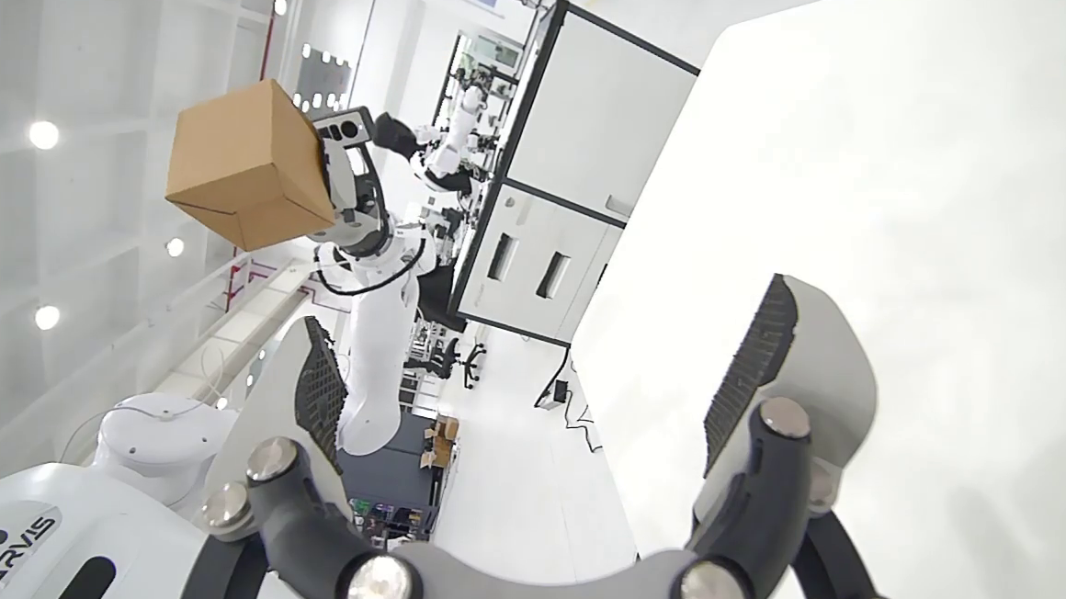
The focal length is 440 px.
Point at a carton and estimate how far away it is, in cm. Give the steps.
Location: (245, 181)
Edges: (221, 96), (265, 246)
Span in the image = √((265 - 221)² + (246 - 96)²) = 156 px
True span ≈ 11.1 cm
Distance = focal length × true span / span in the image = 440 × 11.1 / 156 = 31.3 cm
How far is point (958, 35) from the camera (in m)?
0.295
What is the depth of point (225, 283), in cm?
527.0
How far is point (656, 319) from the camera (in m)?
0.582
